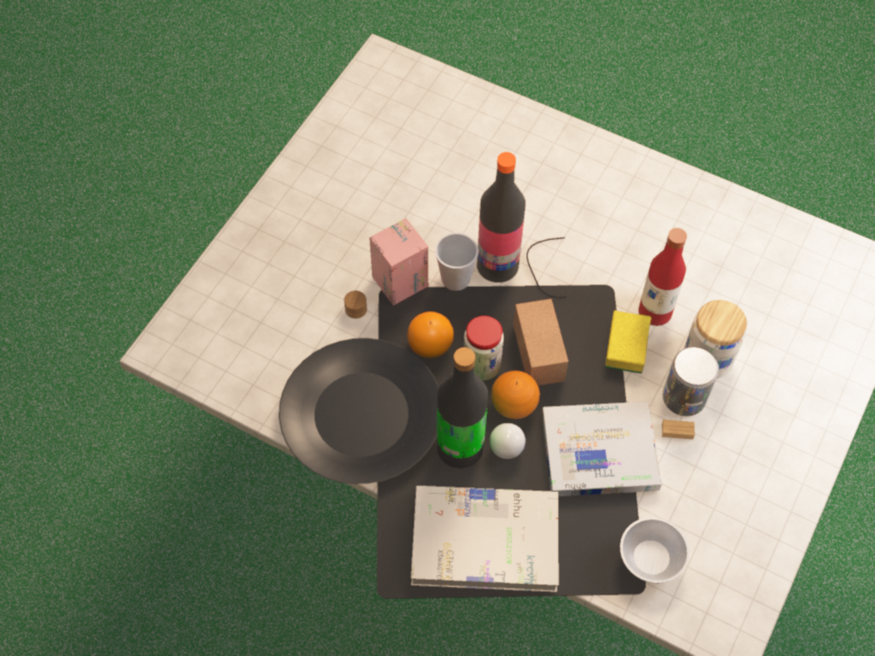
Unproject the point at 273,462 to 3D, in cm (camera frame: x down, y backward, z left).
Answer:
(30.5, -287.5, 37.1)

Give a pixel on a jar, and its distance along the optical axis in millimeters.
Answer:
(719, 332), 2037 millimeters

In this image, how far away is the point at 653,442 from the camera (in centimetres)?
204.5

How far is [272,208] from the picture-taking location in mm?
2312

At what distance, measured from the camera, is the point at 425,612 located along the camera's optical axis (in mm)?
2699

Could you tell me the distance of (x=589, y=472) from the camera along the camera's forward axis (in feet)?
6.619

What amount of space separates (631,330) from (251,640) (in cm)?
110.4

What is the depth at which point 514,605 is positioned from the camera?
8.885 ft

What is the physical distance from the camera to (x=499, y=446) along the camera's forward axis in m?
2.018

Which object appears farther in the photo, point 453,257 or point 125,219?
point 125,219

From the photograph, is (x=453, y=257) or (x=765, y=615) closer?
(x=765, y=615)

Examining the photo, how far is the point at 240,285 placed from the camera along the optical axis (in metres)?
2.227

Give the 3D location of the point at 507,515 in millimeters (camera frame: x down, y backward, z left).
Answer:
(292, -1973, -108)

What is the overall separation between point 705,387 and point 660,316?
0.193 m

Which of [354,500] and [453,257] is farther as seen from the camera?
[354,500]

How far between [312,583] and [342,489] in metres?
0.226

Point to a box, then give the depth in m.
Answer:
(540, 342), 2.089 m

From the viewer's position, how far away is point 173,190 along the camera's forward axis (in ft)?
10.707

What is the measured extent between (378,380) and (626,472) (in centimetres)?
43.7
